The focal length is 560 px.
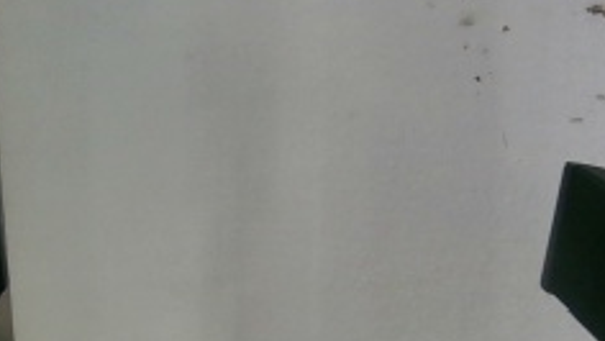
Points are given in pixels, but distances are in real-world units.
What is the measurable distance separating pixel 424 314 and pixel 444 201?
45 millimetres

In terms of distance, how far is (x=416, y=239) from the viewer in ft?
0.743

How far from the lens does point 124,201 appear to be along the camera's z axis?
8.28 inches

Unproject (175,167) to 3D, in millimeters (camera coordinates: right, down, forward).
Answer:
(-49, -1, 212)

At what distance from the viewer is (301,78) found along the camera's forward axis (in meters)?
0.215

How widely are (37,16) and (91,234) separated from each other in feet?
0.286

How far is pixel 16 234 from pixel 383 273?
0.474ft

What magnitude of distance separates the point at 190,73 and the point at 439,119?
9.7 cm

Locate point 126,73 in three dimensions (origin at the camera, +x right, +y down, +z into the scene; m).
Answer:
(-0.067, -0.037, 0.206)

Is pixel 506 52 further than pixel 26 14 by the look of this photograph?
Yes

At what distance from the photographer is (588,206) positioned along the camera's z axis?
9.6cm

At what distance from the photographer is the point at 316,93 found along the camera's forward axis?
216 mm

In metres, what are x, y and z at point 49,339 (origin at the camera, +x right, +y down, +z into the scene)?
(-0.100, 0.068, 0.212)

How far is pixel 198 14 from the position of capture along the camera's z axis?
0.207m

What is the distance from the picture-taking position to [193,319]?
0.716 feet

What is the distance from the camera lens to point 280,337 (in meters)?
0.223

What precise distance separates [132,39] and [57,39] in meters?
0.029

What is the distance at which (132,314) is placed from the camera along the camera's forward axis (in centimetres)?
21.5

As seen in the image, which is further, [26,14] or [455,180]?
[455,180]

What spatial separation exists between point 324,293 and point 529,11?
0.134 meters
